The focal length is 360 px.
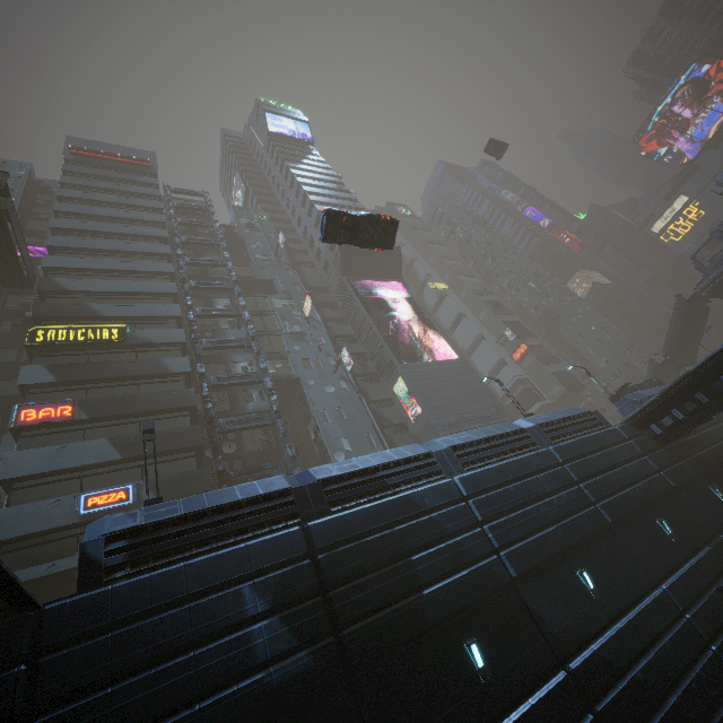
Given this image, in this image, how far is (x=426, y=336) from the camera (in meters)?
46.9

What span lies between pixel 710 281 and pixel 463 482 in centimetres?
3895

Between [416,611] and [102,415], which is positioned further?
[102,415]

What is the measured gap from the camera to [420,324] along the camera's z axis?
150 feet

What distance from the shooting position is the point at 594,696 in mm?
9922

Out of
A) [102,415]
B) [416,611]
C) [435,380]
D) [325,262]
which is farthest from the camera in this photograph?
[325,262]

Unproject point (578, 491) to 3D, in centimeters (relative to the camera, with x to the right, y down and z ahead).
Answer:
(917, 550, 1525)

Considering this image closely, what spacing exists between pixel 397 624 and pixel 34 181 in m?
54.8

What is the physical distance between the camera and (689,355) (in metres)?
39.6

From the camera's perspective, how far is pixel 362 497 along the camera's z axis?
12602mm

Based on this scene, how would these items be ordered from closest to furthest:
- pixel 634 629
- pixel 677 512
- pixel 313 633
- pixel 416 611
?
pixel 313 633, pixel 416 611, pixel 634 629, pixel 677 512

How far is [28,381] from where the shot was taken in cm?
2092

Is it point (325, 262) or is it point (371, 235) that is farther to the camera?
point (325, 262)

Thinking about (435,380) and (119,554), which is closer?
(119,554)

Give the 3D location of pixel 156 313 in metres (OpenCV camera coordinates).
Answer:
(-15.79, -3.70, 27.84)

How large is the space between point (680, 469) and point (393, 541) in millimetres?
17348

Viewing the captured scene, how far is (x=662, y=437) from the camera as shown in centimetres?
1950

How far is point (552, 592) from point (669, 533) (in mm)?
7746

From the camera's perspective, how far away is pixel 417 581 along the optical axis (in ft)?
34.6

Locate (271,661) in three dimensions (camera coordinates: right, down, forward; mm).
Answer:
(-2067, 6903, 8320)

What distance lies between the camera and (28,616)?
7.55 meters

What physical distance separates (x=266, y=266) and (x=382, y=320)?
21.3m

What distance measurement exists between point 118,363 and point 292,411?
1521cm
